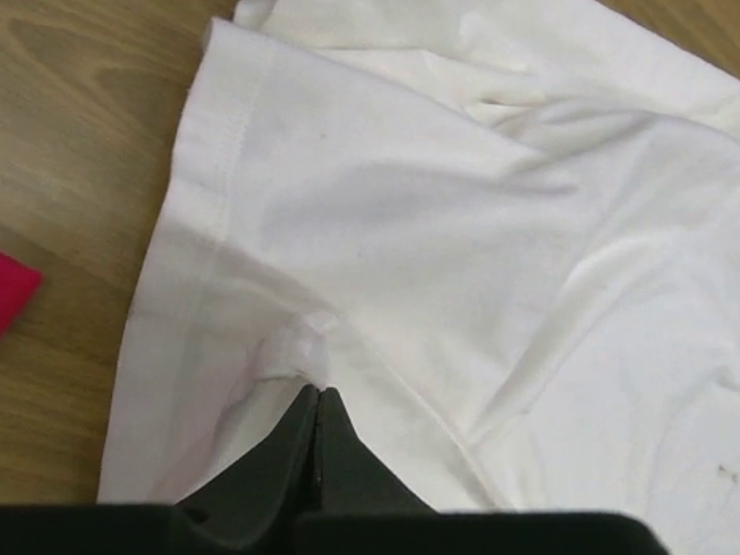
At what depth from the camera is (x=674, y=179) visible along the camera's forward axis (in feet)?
1.04

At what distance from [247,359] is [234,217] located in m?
0.05

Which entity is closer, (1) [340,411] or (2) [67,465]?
(1) [340,411]

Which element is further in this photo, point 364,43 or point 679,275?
point 679,275

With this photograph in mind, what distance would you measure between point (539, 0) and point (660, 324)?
0.18 meters

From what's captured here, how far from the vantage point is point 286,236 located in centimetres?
20.9

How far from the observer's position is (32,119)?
19.5 cm

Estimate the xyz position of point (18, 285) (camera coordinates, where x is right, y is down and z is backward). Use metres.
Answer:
(-0.105, 0.002, -0.180)

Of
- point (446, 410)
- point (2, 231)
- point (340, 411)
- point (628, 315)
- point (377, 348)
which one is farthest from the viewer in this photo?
point (628, 315)

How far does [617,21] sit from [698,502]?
0.918 ft

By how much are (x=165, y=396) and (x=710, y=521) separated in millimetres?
351

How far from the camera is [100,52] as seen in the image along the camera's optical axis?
0.20 m

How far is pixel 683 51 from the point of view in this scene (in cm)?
32.7

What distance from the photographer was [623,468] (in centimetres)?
33.9

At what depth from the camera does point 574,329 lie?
297 millimetres

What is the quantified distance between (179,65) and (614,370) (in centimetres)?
25.7

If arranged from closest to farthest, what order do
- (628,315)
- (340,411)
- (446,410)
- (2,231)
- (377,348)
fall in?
(340,411), (2,231), (377,348), (446,410), (628,315)

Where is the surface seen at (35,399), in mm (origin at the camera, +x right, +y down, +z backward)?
(-111, 40, -198)

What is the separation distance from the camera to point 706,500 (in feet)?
1.24

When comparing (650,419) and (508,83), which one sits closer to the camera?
(508,83)

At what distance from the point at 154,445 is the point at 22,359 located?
51mm

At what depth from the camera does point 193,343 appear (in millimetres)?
207

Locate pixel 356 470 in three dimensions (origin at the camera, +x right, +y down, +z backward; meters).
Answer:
(-0.002, 0.029, -0.091)
